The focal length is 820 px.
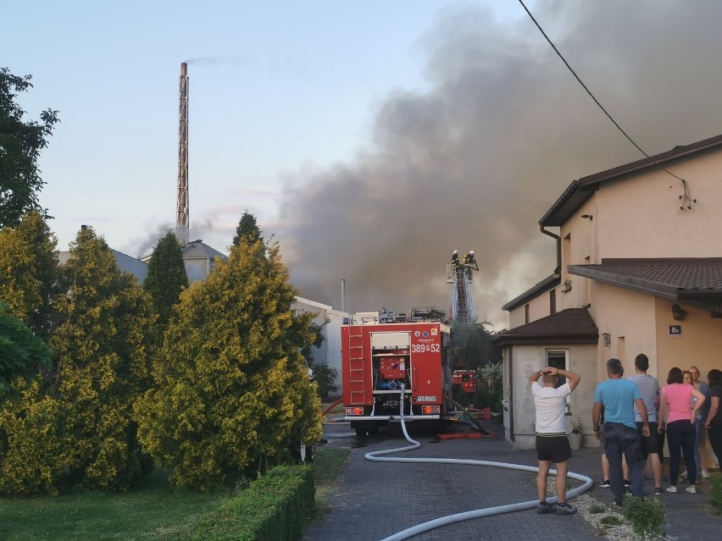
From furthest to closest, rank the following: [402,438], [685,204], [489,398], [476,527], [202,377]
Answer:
[489,398] > [402,438] > [685,204] > [202,377] > [476,527]

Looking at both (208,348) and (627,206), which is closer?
(208,348)

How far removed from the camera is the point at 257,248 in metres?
12.7

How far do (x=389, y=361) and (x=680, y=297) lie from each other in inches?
467

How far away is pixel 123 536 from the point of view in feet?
30.1

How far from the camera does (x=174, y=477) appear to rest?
11922 millimetres

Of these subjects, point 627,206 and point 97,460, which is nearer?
point 97,460

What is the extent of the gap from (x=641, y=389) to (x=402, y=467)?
225 inches

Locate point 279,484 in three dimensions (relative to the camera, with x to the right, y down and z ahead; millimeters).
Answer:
(-893, 2340, 9000)

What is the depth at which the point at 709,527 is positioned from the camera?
29.3 feet

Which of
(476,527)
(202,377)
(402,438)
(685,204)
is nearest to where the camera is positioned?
(476,527)

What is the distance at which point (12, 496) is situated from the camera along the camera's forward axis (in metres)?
12.2

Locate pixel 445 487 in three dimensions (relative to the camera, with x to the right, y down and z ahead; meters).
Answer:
(1.29, 3.32, 12.61)

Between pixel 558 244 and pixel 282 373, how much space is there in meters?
14.4

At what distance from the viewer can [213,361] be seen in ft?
38.8

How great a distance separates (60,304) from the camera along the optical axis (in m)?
12.7

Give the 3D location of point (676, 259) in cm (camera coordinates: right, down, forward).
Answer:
(675, -24, 1764)

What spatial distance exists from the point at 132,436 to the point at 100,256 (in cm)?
292

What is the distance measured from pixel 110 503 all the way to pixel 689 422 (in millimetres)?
8131

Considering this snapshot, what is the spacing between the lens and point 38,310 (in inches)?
503

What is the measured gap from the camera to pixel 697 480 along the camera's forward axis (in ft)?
38.4

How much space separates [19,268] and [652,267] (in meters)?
11.7

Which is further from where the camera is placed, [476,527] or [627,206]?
[627,206]
